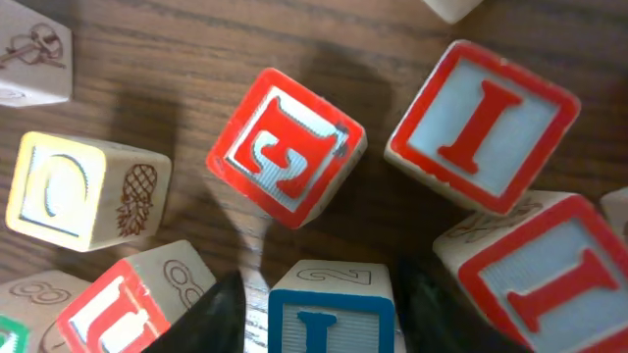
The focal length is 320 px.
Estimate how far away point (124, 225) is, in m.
0.099
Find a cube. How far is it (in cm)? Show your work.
Pixel: (288, 148)
Endpoints: (252, 199), (322, 98)
Size in pixels = √((322 - 252)² + (199 - 98)²) = 123 px
Real size ≈ 3.0 cm
Depth = focal length · real size / size in pixels = 320 · 3.0 / 123 = 7.8 cm
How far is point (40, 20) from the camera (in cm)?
11.4
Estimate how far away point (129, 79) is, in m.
0.122
